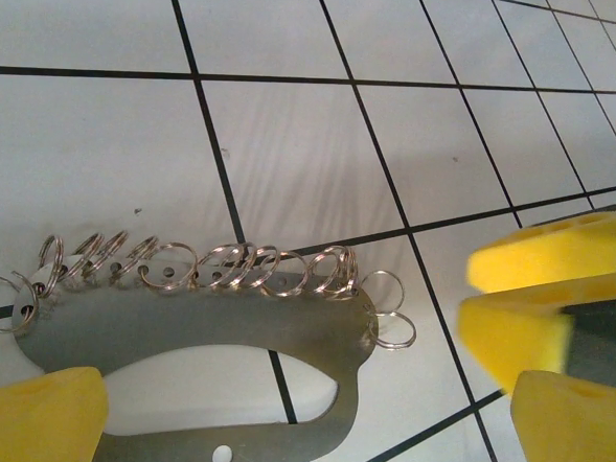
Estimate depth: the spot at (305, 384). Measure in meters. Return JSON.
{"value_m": 0.180}
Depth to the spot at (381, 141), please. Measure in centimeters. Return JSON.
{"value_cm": 25.4}
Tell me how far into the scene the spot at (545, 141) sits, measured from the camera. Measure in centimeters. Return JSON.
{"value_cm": 33.9}
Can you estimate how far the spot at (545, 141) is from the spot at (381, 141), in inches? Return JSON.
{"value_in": 6.8}
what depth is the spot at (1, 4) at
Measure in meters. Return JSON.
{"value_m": 0.179}
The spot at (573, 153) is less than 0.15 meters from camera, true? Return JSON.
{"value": false}
